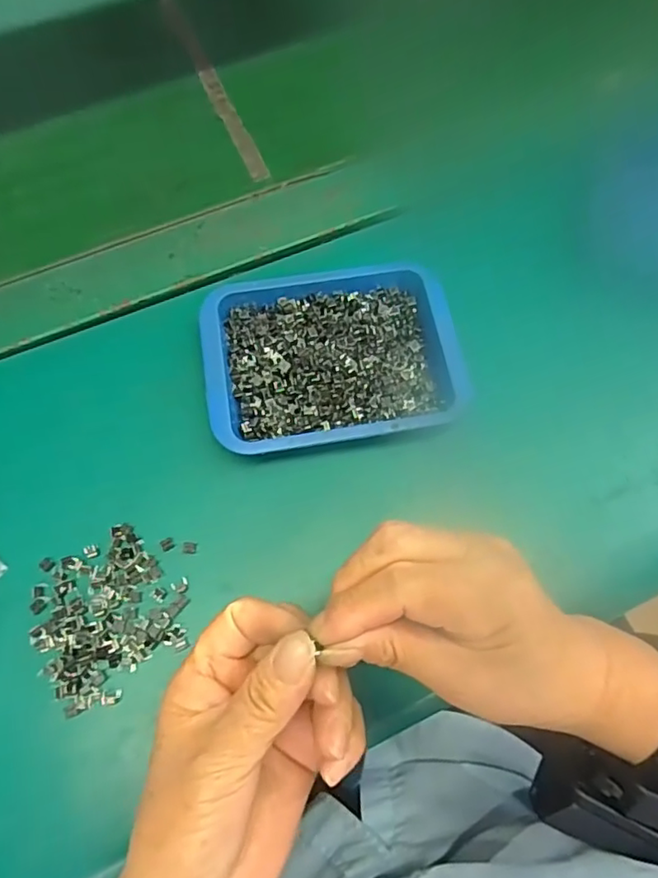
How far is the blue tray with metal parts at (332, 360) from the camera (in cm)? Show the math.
Edge pixels: (203, 376), (456, 339)
True size: about 16.4 cm
Apparent size = sqrt((456 - 203)^2 + (376 - 339)^2) = 256 px
Focal length: about 570 px
Depth = focal length * true size / apparent size = 570 * 16.4 / 256 = 36.5 cm
